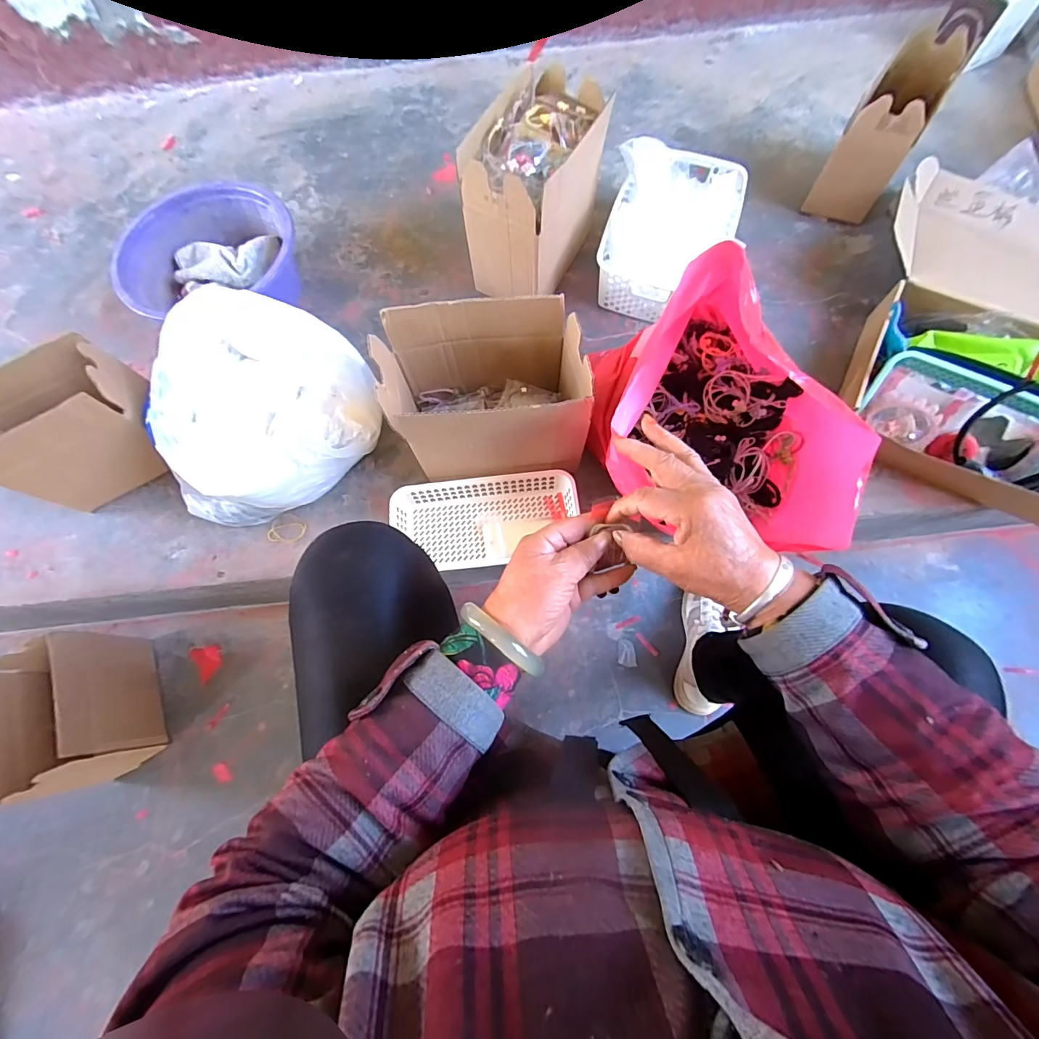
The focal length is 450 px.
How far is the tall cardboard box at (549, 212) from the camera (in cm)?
72.0
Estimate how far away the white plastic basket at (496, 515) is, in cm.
65.3
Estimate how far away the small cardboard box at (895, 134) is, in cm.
78.1
